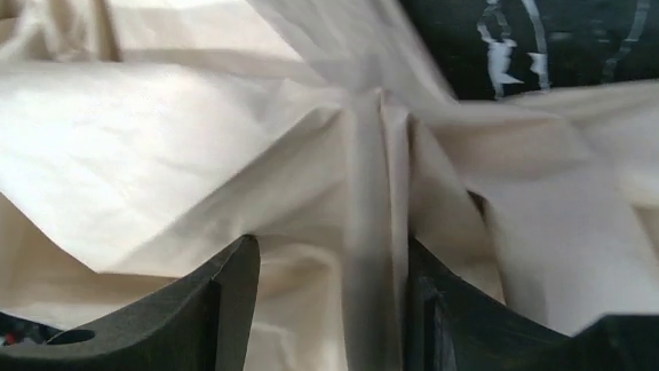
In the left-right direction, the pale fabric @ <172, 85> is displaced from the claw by 4.4 centimeters left.
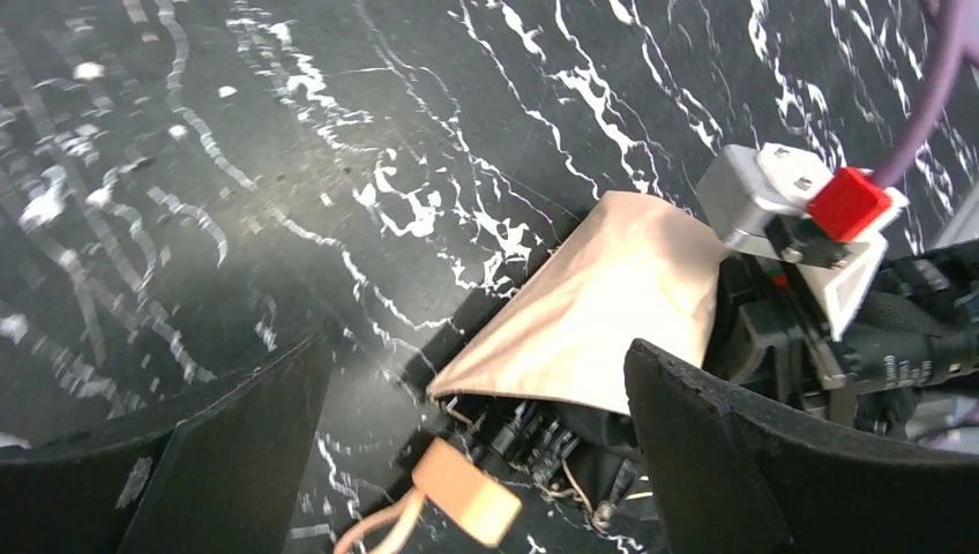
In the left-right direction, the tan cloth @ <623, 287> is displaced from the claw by 6.7 centimeters right.
